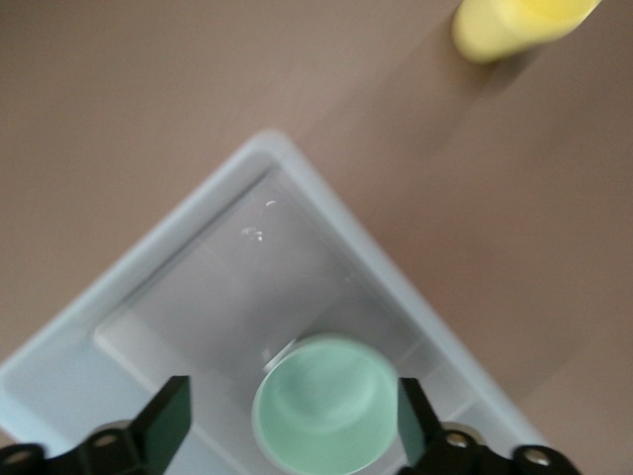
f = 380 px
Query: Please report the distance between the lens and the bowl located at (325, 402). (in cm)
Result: 36.1 cm from the camera.
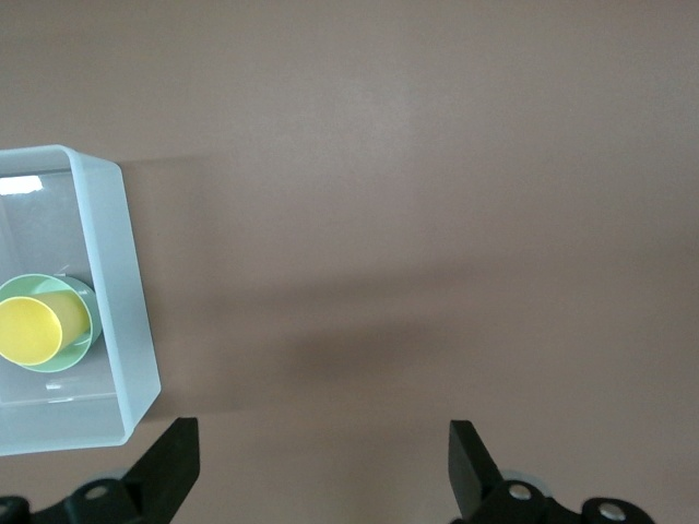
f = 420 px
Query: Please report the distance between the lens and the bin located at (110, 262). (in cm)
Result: 46.5 cm from the camera.
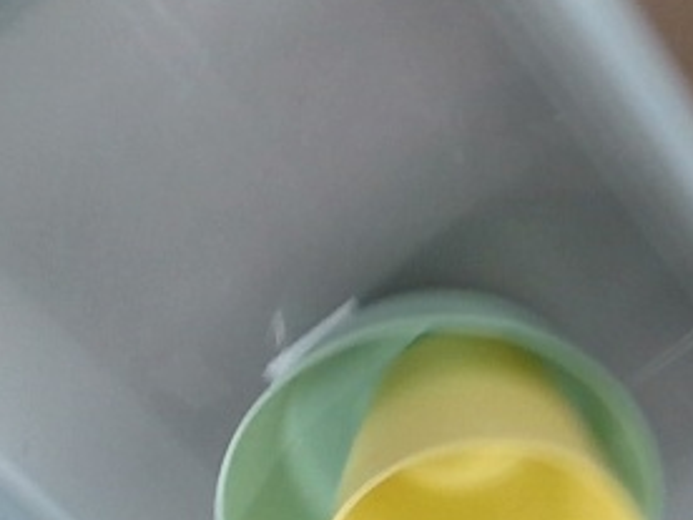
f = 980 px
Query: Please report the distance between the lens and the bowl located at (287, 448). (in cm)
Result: 31.2 cm from the camera.
